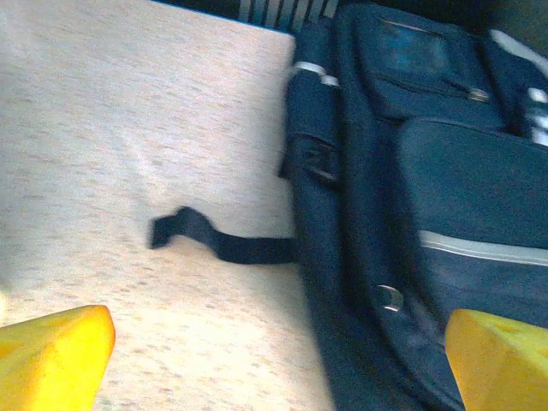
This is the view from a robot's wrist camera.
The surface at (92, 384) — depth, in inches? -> 3 in.
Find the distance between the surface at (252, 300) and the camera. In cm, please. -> 25 cm.
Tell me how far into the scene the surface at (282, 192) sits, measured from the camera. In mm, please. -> 309 mm.
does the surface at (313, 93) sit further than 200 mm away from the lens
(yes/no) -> Yes.
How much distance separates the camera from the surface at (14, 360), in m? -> 0.06 m.
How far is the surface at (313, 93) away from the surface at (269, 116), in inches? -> 3 in.
